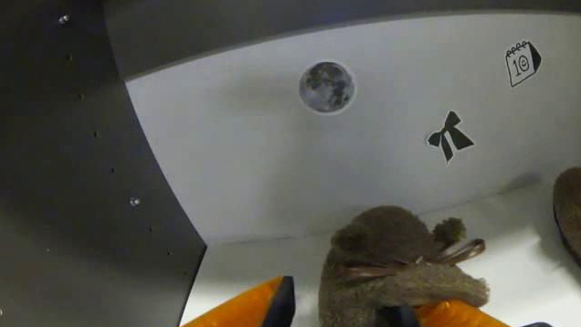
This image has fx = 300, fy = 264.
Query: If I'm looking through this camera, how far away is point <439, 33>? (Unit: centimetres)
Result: 16.5
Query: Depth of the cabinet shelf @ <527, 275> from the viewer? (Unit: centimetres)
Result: 15.5
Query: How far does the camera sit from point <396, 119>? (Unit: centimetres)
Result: 20.4
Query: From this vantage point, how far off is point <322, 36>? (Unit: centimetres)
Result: 17.7
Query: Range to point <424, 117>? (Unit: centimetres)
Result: 20.1
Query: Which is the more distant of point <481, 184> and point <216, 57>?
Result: point <481, 184>
